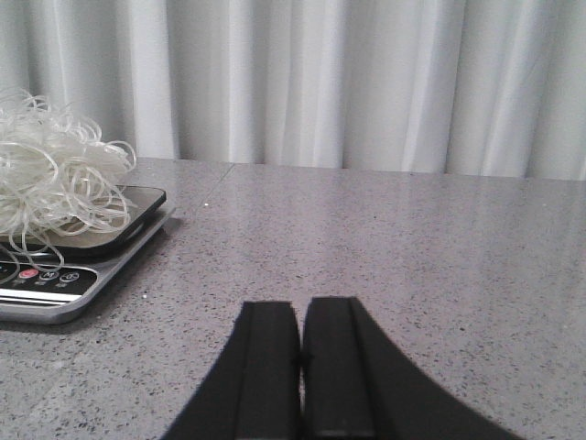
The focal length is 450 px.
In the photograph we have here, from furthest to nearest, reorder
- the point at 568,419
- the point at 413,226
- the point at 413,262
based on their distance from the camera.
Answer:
the point at 413,226
the point at 413,262
the point at 568,419

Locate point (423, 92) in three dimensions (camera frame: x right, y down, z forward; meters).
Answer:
(0.203, -0.179, 0.691)

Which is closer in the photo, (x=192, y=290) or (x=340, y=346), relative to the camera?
(x=340, y=346)

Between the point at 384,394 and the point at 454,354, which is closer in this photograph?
the point at 384,394

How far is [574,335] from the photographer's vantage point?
320mm

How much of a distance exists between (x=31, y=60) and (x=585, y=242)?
0.818 metres

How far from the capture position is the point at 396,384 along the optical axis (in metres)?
0.072

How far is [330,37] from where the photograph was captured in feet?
2.199

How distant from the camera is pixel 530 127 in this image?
2.298ft

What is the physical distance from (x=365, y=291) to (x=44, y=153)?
0.268m

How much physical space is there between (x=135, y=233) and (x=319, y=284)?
16.1cm

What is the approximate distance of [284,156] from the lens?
0.752m

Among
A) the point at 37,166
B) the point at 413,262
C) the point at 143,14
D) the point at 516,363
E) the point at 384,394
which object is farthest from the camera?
the point at 143,14

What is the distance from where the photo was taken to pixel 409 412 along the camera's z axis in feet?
0.214

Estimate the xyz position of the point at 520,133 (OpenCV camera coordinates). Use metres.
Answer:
(0.357, -0.118, 0.704)

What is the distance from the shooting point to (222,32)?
694mm

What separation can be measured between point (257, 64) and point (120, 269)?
0.437 m

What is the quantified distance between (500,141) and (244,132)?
404mm

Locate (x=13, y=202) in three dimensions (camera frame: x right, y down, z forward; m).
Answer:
(-0.203, -0.005, 0.333)

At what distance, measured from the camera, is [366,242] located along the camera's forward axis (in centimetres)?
45.5

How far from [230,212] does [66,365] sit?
274mm

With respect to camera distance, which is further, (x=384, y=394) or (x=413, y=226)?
(x=413, y=226)

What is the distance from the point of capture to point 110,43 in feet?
2.371
